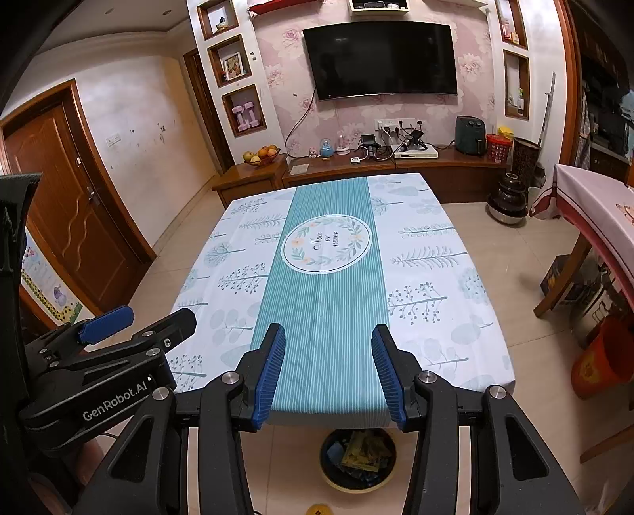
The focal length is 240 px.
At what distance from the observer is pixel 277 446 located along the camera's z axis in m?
0.823

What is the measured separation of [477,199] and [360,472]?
2.205 metres

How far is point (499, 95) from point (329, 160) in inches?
75.19

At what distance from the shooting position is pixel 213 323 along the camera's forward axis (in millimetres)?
463

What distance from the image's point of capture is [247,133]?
1.886m

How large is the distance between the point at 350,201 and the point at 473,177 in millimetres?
1669

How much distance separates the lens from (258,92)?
1.608 meters

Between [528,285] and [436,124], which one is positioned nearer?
[528,285]

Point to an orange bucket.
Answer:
(602,356)

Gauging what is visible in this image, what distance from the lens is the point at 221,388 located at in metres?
0.072

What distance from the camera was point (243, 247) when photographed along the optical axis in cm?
62.2

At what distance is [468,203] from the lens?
1.849m

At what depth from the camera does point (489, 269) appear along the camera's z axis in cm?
132.0

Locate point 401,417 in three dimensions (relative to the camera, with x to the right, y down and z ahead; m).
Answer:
(0.024, 0.050, 0.068)

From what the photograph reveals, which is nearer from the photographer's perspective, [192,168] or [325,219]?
[325,219]

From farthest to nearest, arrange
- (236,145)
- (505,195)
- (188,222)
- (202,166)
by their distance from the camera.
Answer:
(202,166) → (188,222) → (236,145) → (505,195)

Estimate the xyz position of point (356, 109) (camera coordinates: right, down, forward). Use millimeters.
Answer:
(249, -1389, 1818)

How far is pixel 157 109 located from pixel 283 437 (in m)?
3.513

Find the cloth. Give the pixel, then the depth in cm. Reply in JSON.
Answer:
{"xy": [428, 258], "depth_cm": 49.6}
